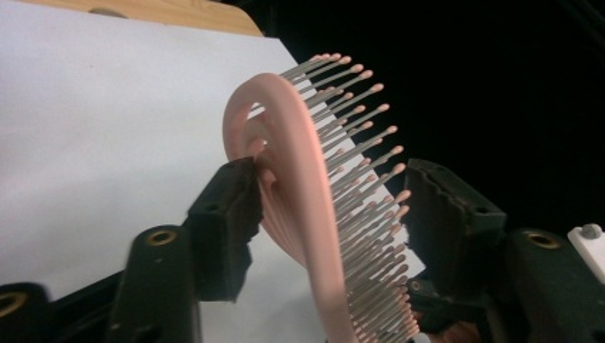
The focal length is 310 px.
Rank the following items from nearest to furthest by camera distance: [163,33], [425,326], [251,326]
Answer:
1. [425,326]
2. [251,326]
3. [163,33]

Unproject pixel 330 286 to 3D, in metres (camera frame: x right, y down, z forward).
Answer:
(0.008, 0.032, 0.087)

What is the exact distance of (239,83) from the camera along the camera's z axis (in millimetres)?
388

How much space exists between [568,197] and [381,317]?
3.222ft

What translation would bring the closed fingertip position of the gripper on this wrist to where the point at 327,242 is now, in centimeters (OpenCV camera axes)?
(-0.4, 0.9, -4.0)

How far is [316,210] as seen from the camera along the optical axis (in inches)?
2.85

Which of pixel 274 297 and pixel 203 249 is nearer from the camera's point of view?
pixel 203 249

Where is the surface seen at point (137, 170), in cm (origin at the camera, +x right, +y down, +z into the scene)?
(-13.3, -0.1, 24.9)

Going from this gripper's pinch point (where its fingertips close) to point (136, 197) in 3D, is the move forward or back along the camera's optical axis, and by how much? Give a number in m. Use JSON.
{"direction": "forward", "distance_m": 0.123}

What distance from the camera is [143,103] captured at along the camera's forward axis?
288 millimetres

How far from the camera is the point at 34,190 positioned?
200mm

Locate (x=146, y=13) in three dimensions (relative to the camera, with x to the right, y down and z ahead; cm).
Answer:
(-19.6, -19.9, 38.6)

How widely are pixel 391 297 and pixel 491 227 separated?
0.180 feet

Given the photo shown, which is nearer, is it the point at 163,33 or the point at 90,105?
the point at 90,105

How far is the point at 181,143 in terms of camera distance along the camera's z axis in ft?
0.947

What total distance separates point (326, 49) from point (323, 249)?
1.292m

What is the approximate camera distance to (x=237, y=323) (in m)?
0.230

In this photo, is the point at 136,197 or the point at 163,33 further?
the point at 163,33

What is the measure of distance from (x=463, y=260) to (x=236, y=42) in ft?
1.425

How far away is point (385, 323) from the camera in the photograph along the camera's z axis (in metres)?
0.113

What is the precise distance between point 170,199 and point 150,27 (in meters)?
0.220

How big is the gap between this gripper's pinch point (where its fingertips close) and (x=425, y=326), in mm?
145

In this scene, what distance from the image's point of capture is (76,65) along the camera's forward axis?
0.268m

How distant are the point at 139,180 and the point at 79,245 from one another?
2.48 inches

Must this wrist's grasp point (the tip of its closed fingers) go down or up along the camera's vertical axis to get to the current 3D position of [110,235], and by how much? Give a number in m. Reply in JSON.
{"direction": "down", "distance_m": 0.036}

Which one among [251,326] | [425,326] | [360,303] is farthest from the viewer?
[251,326]

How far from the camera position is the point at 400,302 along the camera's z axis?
0.116 meters
